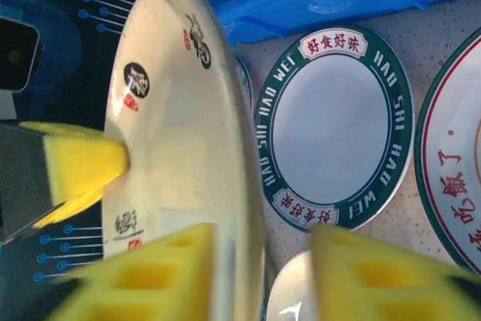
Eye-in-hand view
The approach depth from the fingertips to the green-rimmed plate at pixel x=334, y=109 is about twenty-one centimetres.
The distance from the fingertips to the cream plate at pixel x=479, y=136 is eighteen centimetres.
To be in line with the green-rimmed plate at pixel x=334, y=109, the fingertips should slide seven centimetres right.
